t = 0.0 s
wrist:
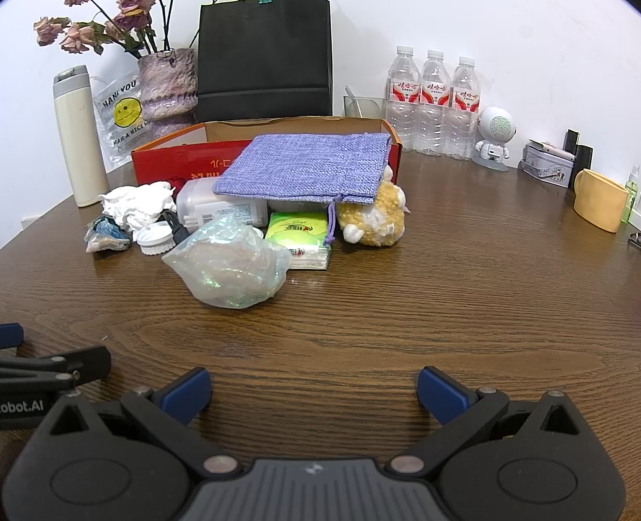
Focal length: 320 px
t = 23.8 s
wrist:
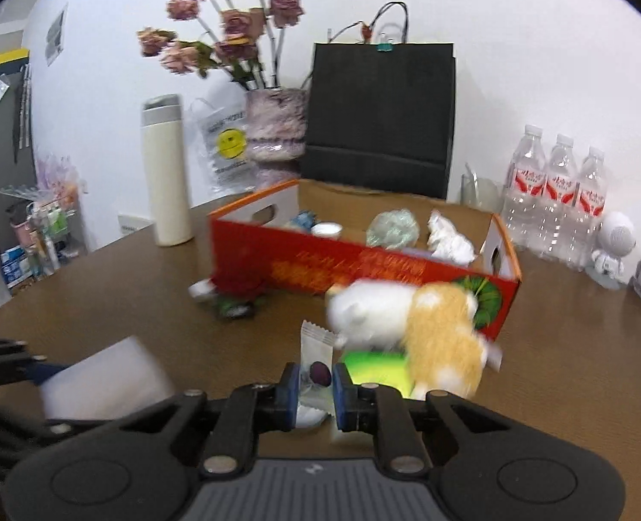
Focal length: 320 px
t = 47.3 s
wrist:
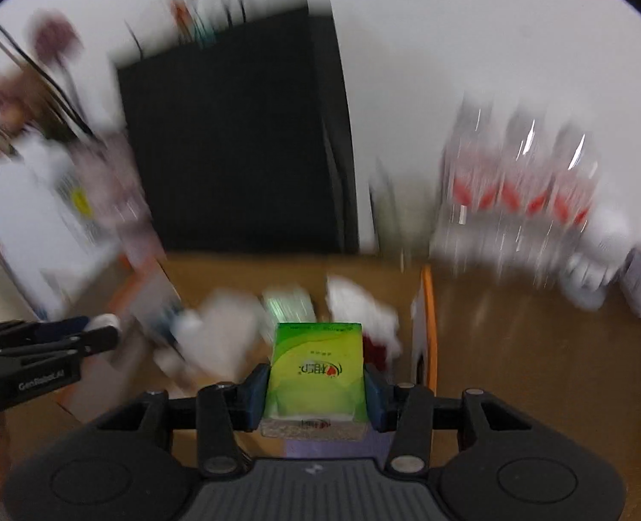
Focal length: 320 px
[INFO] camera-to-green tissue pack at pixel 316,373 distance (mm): 124
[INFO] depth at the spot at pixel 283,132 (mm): 272
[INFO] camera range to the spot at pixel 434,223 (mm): 372
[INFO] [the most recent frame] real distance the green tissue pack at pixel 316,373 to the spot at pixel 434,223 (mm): 300
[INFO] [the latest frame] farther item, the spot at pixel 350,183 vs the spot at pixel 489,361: spot at pixel 350,183
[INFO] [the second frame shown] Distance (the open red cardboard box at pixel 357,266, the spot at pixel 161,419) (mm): 241
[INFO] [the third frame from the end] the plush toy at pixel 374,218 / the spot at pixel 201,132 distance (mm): 428
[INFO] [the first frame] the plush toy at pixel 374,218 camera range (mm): 240
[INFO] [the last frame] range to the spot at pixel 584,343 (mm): 277
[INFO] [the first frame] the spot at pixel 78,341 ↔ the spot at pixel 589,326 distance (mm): 381
